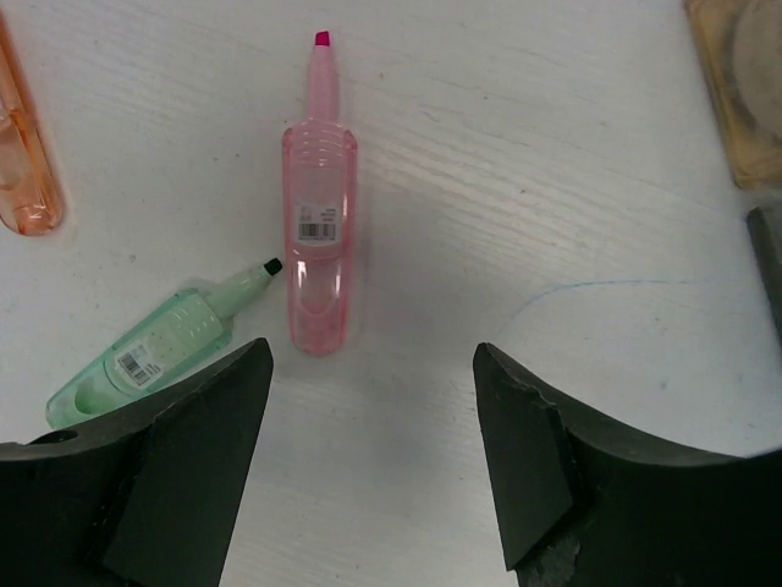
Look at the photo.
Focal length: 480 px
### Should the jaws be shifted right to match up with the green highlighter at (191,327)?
No

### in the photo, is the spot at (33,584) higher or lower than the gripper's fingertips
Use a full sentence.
In the photo, the spot at (33,584) appears lower than the gripper's fingertips.

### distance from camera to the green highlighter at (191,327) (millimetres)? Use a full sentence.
The green highlighter at (191,327) appears at a camera distance of 182 mm.

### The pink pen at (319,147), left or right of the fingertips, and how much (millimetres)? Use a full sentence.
Laterally, the pink pen at (319,147) lies away from the gripper tips by 20 mm to the left.

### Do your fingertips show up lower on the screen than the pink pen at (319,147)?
Yes.

